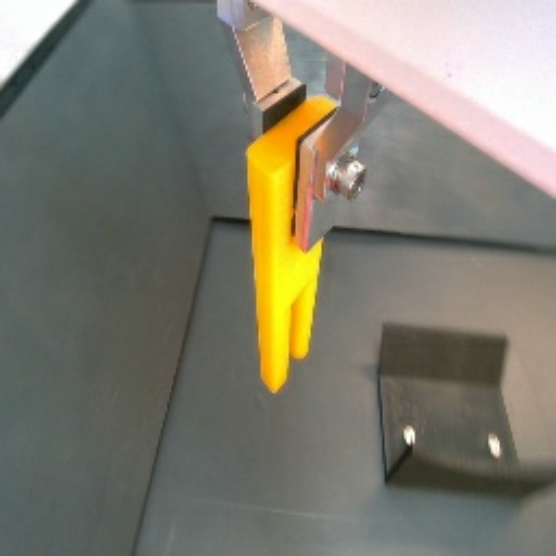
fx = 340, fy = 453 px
Seen from the camera, of the surface at (283, 190) and the surface at (513, 109) the further one is the surface at (283, 190).
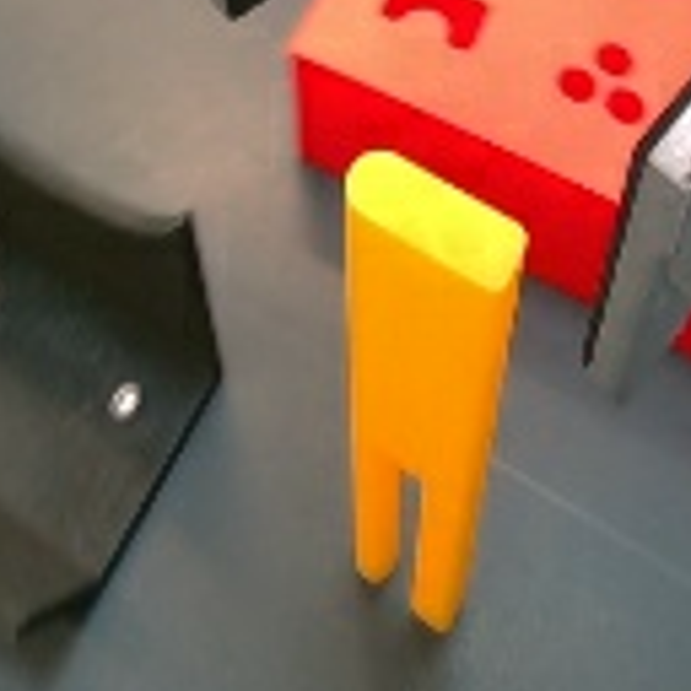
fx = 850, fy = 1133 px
Seen from the camera, of the surface at (564, 62) and the surface at (218, 688) the further one is the surface at (564, 62).
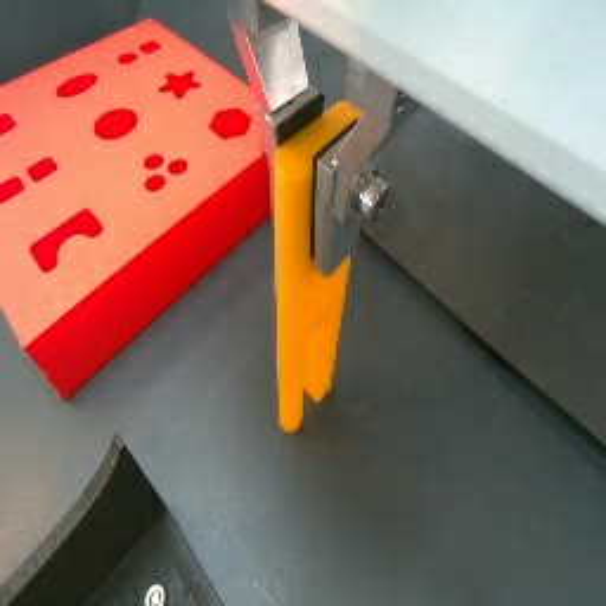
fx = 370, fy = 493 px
Seen from the camera, of the surface at (351, 143) and the surface at (422, 387) the further one is the surface at (422, 387).
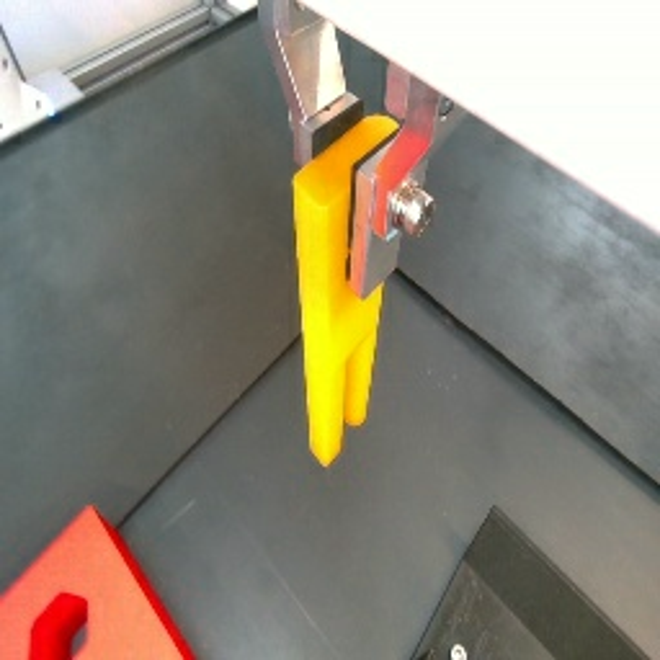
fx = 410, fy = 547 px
Seen from the camera, of the surface at (50, 145) and the surface at (230, 295) the further one is the surface at (230, 295).
